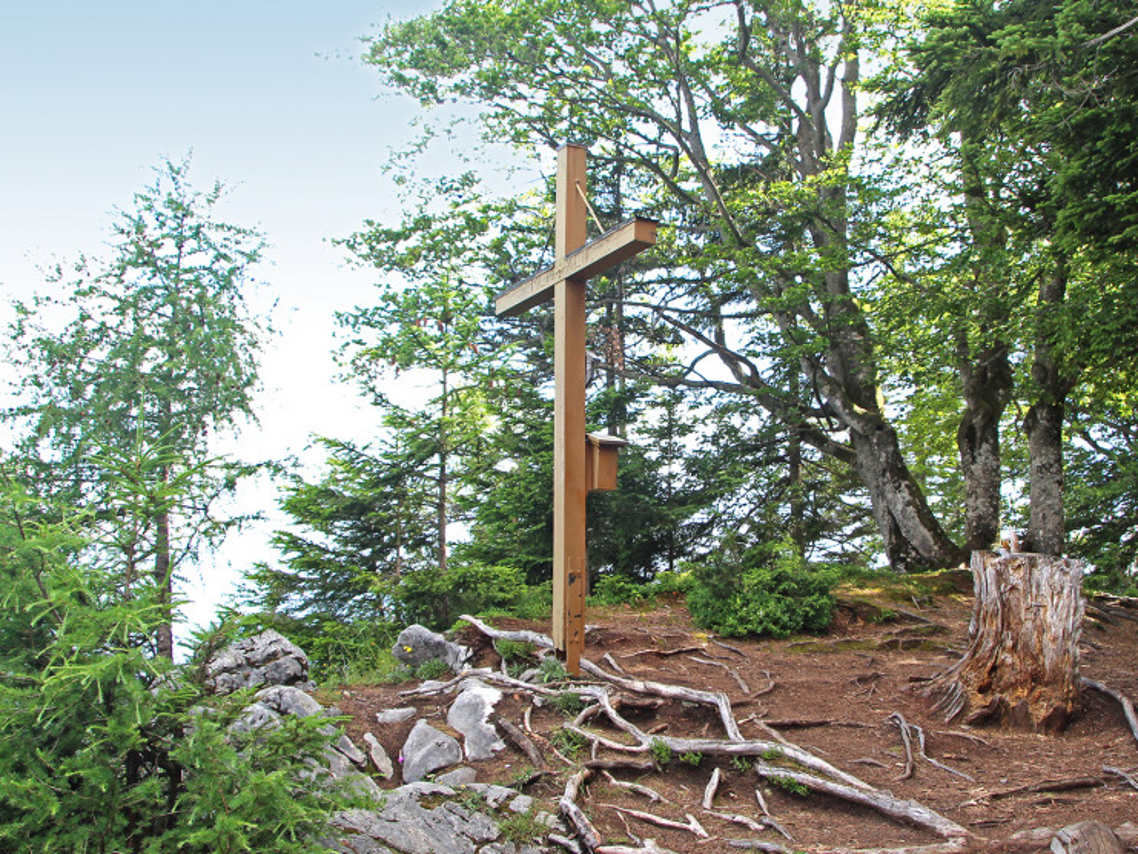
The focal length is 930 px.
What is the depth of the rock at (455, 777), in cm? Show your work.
Endpoints: (435, 782), (476, 770)
Real size ≈ 25.9 cm
Size in pixels = √((476 − 435)² + (782 − 770)²) = 43 px
Distance = focal length × real size / size in pixels = 930 × 25.9 / 43 = 560.2 cm
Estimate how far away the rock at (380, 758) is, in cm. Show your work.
Endpoints: (364, 733), (392, 778)
Real size ≈ 33.6 cm
Size in pixels = √((392 − 364)² + (778 − 733)²) = 53 px
Distance = focal length × real size / size in pixels = 930 × 33.6 / 53 = 589.6 cm
